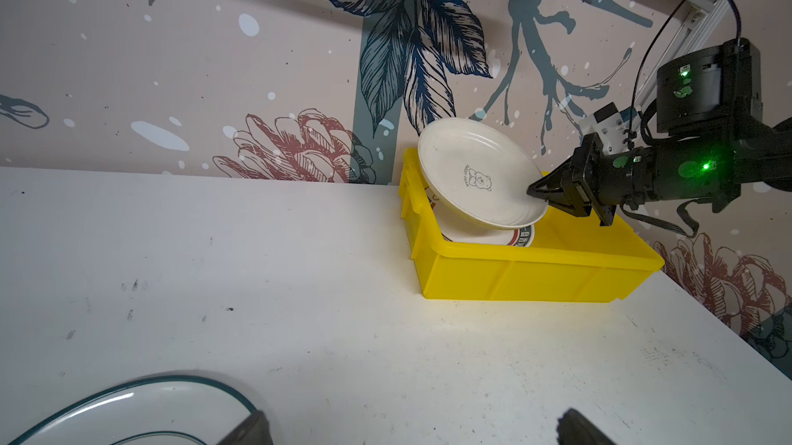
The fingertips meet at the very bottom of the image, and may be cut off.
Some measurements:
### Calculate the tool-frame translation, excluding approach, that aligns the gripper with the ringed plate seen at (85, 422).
9.5 in to the left, then 4.5 in down

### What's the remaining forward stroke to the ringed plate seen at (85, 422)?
around 3.4 in

